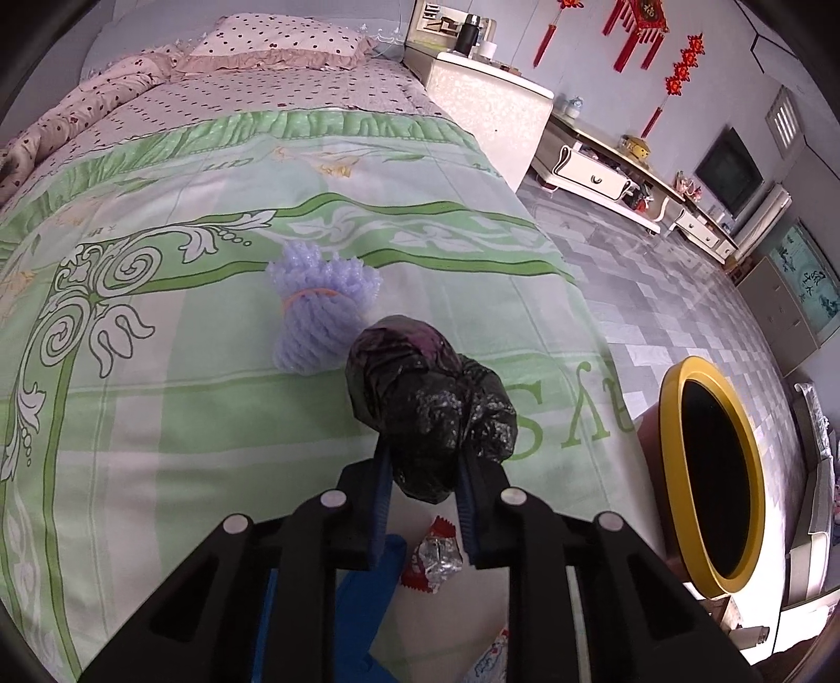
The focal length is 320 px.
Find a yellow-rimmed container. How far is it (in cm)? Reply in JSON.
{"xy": [675, 427], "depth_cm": 19.6}
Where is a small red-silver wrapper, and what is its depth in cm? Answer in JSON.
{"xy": [436, 558], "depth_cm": 12.7}
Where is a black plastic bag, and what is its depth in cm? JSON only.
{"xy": [433, 402], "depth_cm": 9.8}
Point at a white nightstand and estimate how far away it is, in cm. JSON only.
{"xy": [505, 110], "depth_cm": 82.8}
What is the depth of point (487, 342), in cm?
22.1
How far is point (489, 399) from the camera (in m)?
0.111
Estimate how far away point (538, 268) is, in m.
0.279
